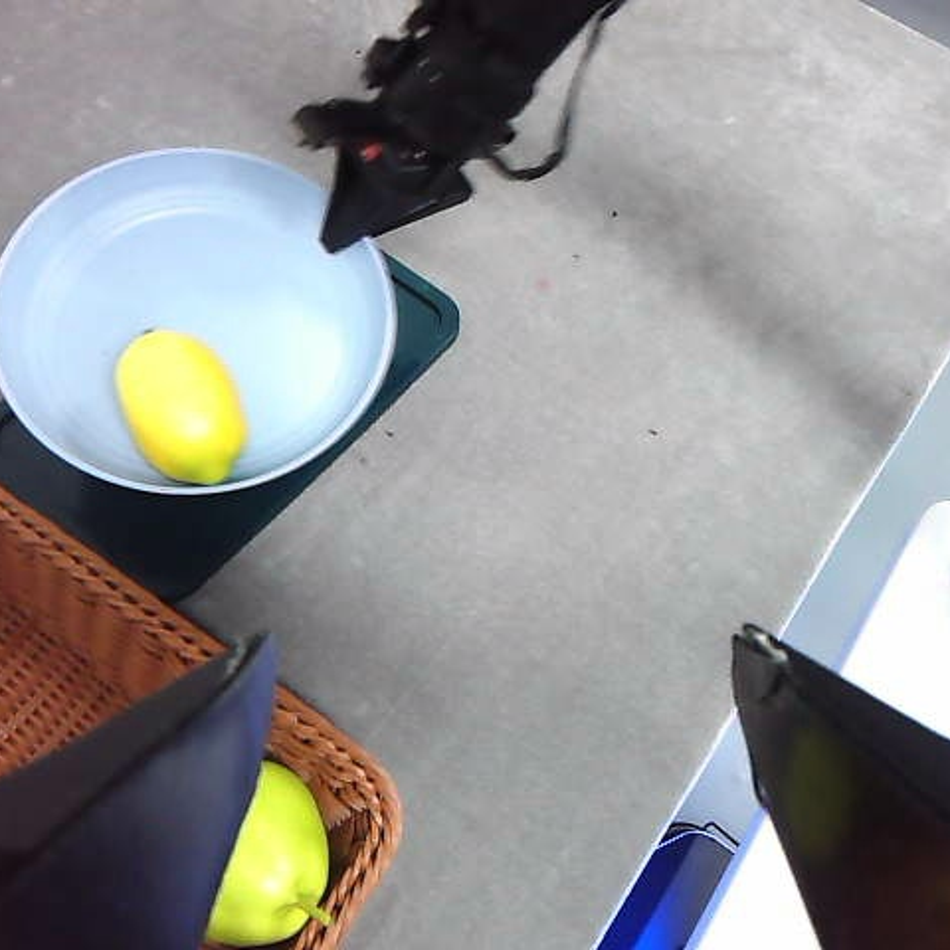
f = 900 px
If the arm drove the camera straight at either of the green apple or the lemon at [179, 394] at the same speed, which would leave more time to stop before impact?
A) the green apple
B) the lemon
B
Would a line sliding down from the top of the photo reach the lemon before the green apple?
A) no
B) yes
B
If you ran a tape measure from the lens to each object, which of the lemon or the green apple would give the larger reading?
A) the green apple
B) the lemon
B
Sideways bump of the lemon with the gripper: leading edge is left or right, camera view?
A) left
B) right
A
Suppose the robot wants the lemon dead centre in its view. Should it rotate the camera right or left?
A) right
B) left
B
